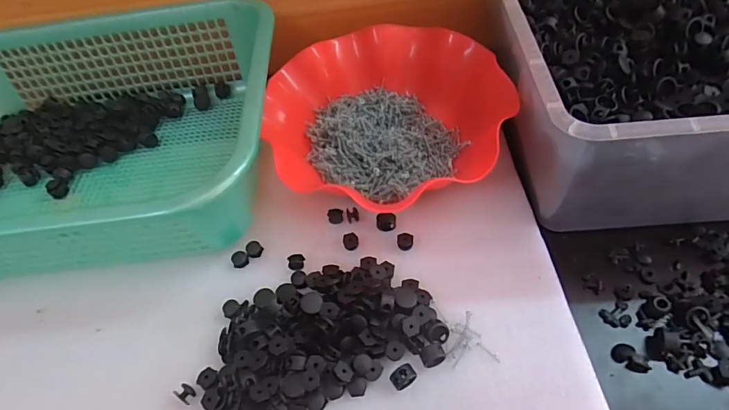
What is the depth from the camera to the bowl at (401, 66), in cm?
41.1
